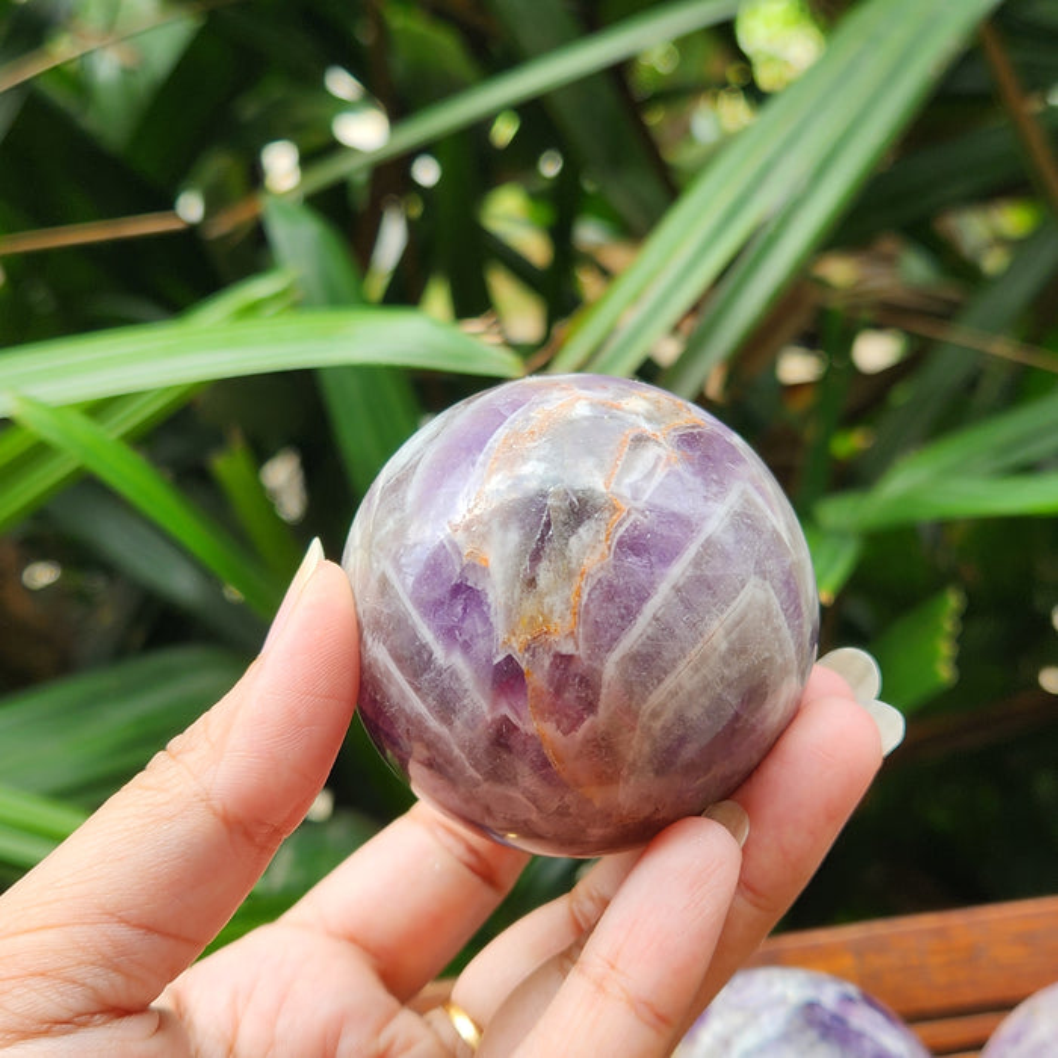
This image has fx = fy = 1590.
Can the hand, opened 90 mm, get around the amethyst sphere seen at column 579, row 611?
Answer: Yes
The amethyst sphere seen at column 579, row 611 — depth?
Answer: About 203 mm.
